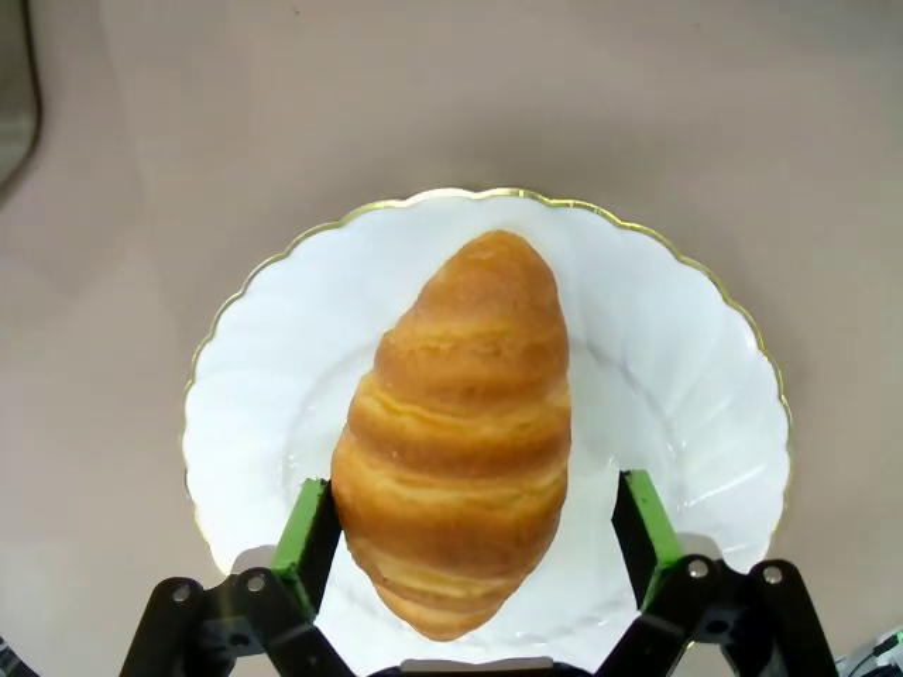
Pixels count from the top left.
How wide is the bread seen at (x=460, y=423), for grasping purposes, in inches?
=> About 2.4 inches.
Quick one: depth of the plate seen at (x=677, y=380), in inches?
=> About 5.6 inches.
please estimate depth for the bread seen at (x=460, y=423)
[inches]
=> About 4.7 inches.
